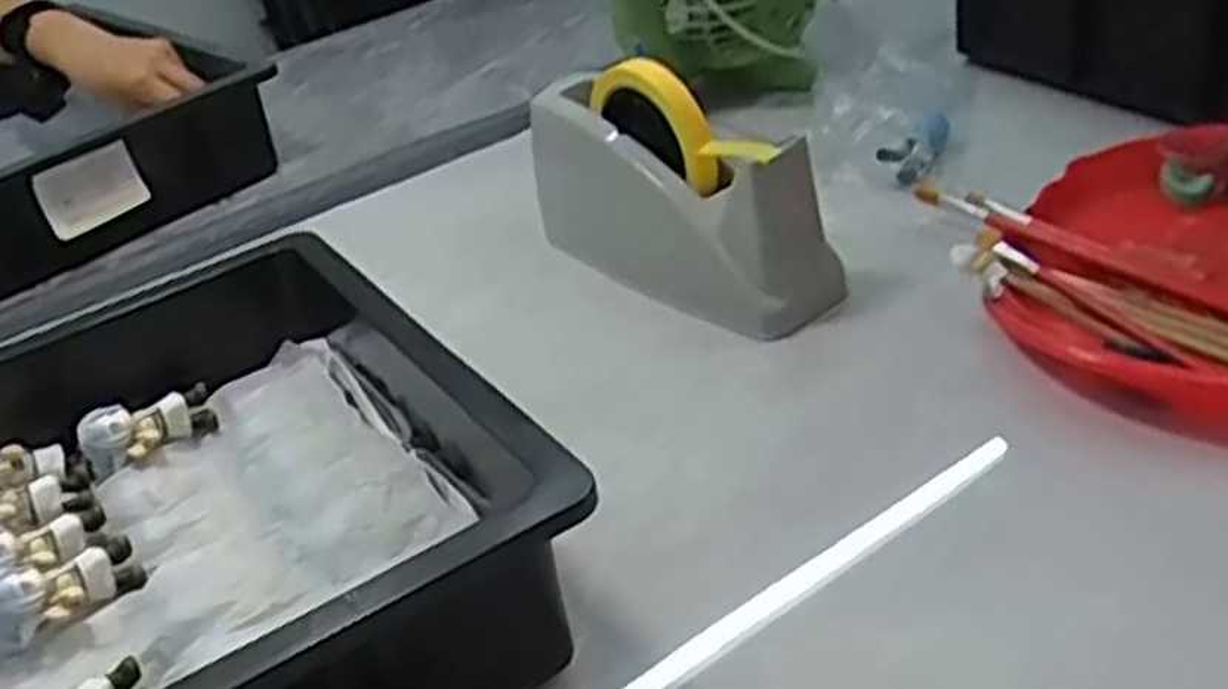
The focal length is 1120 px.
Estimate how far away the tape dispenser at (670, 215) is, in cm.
67.6
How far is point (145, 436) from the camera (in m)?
0.551
